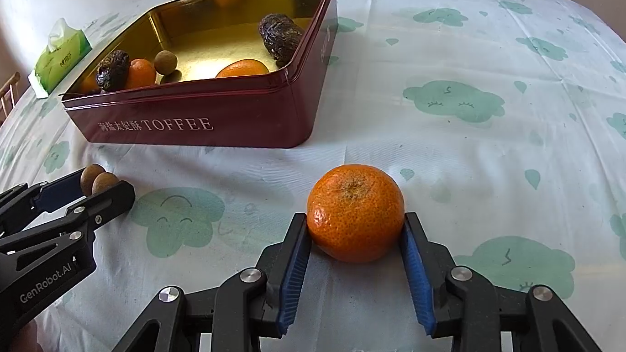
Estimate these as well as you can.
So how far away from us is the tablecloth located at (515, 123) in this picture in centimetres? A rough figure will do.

It's 17 centimetres away.

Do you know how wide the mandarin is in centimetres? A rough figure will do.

I'd estimate 4 centimetres.

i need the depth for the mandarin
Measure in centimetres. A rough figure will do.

Depth: 10 centimetres.

